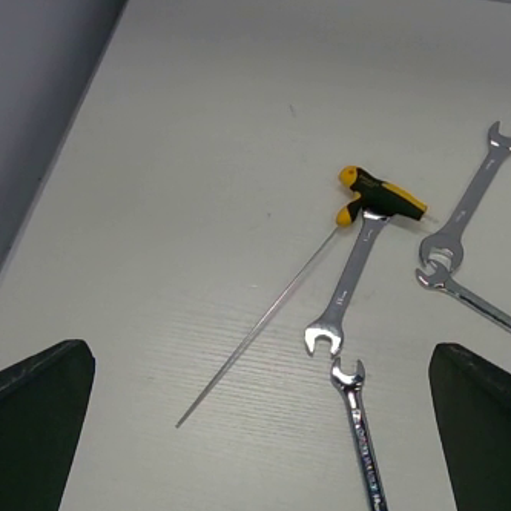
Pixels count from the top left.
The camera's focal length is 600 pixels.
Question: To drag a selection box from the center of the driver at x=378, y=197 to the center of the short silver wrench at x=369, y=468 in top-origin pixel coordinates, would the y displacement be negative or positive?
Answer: positive

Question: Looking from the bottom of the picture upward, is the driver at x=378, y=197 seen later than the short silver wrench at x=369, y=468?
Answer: yes

